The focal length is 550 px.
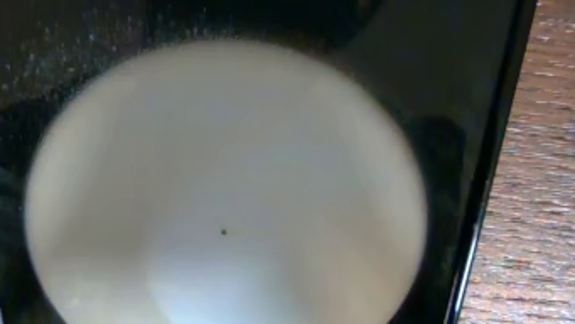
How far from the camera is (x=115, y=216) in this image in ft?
0.239

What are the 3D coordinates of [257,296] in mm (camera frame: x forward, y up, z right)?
(79, -20, -5)

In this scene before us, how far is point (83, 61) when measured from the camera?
6.6cm

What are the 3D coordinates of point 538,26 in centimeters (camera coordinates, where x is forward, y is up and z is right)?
(7.9, 1.8, 3.4)

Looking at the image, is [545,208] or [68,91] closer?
[68,91]

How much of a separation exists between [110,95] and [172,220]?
19 millimetres

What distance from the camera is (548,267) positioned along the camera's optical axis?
3.64 inches

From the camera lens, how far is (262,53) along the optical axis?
0.068 m

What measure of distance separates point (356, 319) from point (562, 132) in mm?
41

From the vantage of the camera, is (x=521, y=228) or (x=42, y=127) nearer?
(x=42, y=127)

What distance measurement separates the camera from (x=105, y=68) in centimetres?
6.7

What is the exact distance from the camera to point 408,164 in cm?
7.5

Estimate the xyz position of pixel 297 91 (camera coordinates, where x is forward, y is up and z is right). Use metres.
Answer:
(0.070, 0.009, 0.001)

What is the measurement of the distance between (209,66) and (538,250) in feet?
0.199

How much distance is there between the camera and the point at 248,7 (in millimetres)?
66

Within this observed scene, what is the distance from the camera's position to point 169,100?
0.069 meters

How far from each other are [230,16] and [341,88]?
0.016 meters

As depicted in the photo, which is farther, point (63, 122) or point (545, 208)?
point (545, 208)

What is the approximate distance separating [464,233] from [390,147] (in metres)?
0.019

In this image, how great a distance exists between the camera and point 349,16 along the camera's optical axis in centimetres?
6.8
